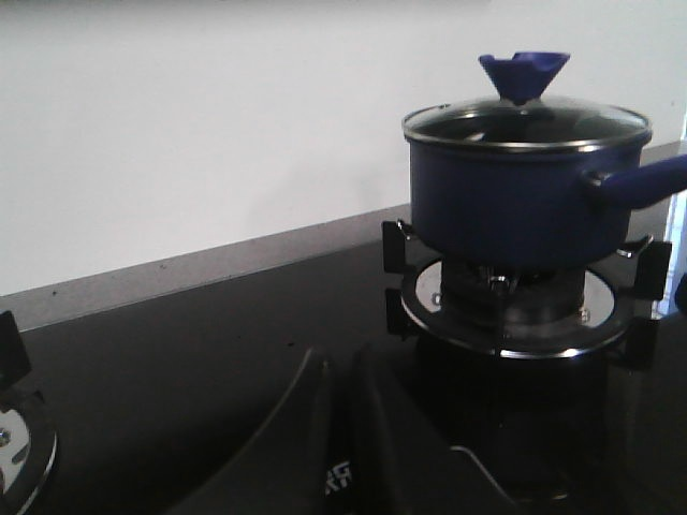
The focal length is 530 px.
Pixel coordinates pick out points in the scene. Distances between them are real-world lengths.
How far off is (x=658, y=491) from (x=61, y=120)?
526 millimetres

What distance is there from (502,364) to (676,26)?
2.316 feet

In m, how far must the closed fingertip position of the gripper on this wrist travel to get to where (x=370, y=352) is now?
0.279

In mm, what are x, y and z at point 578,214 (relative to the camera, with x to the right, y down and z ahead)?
(142, -13, 322)

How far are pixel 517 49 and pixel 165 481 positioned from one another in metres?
0.632

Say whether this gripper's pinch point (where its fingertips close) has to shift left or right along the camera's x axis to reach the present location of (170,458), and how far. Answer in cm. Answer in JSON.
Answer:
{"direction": "left", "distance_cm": 10.0}

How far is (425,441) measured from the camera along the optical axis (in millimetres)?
78

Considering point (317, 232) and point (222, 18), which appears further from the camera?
point (317, 232)

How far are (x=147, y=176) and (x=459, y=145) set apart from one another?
1.131 ft

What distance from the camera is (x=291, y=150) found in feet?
1.966

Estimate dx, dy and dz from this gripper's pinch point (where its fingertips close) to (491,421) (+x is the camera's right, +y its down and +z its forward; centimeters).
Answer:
(8.8, 7.7, 20.0)

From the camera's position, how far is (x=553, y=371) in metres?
0.351

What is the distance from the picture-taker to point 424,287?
45.0 cm

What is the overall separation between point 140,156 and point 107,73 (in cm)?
8.1

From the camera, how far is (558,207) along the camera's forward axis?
0.319 metres

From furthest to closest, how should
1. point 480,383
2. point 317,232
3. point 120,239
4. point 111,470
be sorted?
point 317,232 > point 120,239 > point 480,383 > point 111,470

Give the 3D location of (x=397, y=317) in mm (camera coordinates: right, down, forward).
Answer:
(44, 66, 431)

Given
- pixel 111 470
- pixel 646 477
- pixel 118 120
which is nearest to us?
pixel 646 477

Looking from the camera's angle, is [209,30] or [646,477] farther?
[209,30]

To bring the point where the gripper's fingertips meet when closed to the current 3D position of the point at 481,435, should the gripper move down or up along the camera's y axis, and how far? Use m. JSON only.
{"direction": "down", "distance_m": 0.082}

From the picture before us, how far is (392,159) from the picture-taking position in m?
0.659

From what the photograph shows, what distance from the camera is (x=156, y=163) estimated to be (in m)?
0.539

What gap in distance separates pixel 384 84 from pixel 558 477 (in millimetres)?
466

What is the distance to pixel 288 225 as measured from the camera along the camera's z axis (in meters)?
0.627

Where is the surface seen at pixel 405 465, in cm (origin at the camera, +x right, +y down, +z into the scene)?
(0.8, 3.1, 7.2)

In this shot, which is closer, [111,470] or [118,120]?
[111,470]

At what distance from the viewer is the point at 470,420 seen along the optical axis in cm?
31.8
